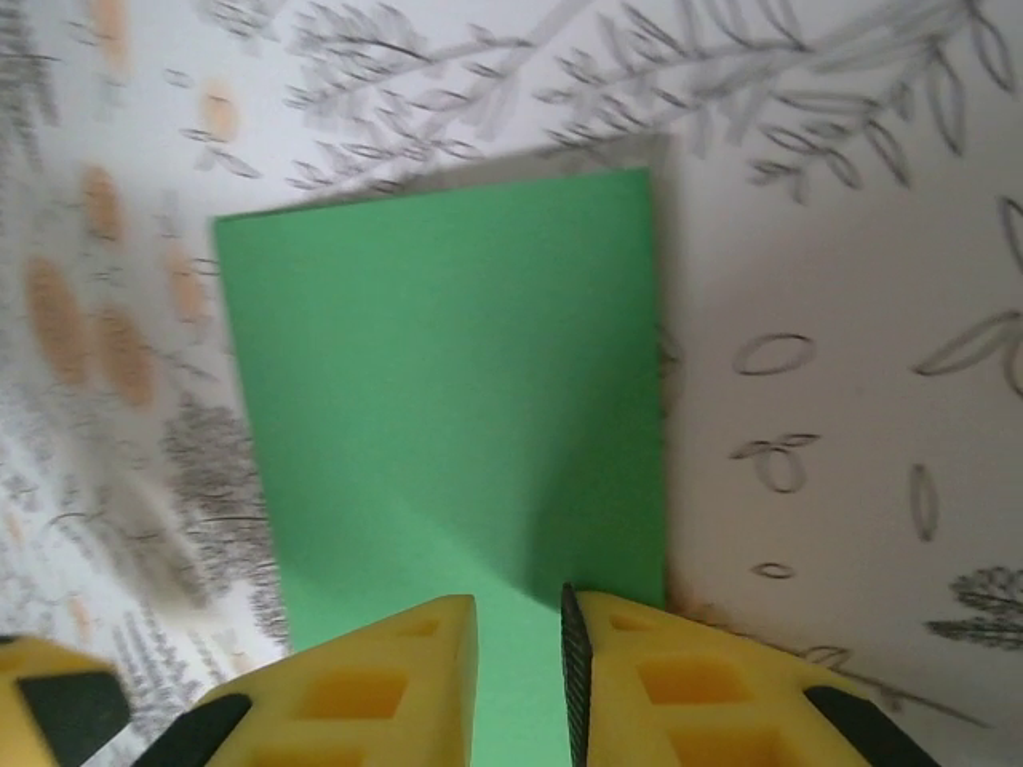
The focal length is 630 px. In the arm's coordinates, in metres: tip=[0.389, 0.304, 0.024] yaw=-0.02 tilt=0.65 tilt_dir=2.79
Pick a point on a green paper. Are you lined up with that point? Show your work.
Green paper: pixel (445, 350)
Going straight down, the gripper lands at: (552, 595)
Error right in the image ≈ -0.019 m
Error up in the image ≈ 0.039 m
Image right, in the arm's axes = (cos(yaw), sin(yaw)) = (cos(-0.02), sin(-0.02)) = (1.000, -0.020)
Image up, in the arm's axes = (-sin(yaw), cos(yaw)) = (0.020, 1.000)
Move = error right × image right + error up × image up = -0.019 × (1.000, -0.020) + 0.039 × (0.020, 1.000) = (-0.018, 0.039) m
New position = tip + move = (0.389, 0.304) + (-0.018, 0.039) = (0.371, 0.343) m
Length of the move = √((-0.018)² + 0.039²) = 0.043 m
Lined up (within 0.02 m)? 0.043 ≥ 0.02, so no
